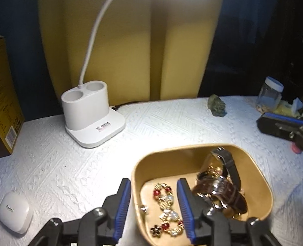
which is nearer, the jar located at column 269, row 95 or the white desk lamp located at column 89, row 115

The white desk lamp.

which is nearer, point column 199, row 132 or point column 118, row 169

Point column 118, row 169.

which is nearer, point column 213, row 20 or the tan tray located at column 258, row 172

The tan tray located at column 258, row 172.

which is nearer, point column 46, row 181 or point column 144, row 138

Point column 46, row 181.

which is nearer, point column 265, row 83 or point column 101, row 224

Point column 101, row 224.

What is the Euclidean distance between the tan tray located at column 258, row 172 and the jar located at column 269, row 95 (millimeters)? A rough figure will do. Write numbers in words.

Three hundred thirty-one millimetres.

